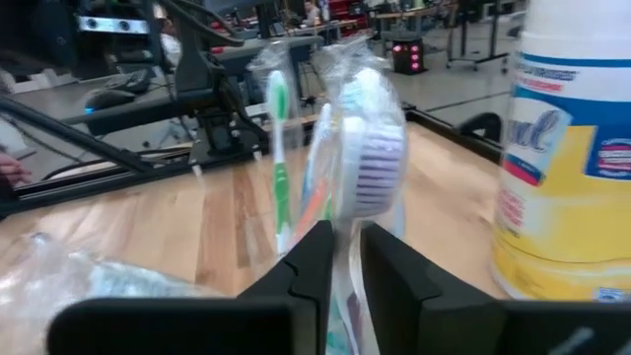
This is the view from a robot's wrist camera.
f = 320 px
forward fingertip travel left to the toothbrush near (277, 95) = 0.11 meters.
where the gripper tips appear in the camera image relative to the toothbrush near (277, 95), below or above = Below.
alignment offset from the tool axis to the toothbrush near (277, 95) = Left by 0.03 meters, then up by 0.03 meters.
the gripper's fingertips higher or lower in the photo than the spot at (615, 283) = Higher.
